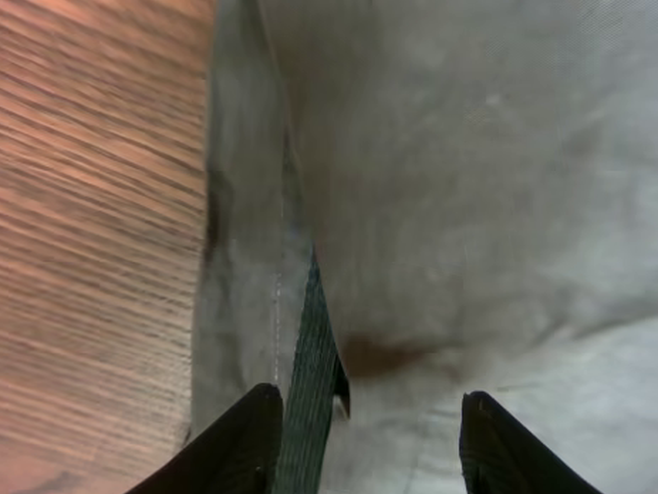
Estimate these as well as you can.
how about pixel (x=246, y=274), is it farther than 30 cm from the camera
no

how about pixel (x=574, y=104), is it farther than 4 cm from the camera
yes

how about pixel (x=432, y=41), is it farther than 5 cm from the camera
yes

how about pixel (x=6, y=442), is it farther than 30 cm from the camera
no

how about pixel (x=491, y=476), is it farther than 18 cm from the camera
no

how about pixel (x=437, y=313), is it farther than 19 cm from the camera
no

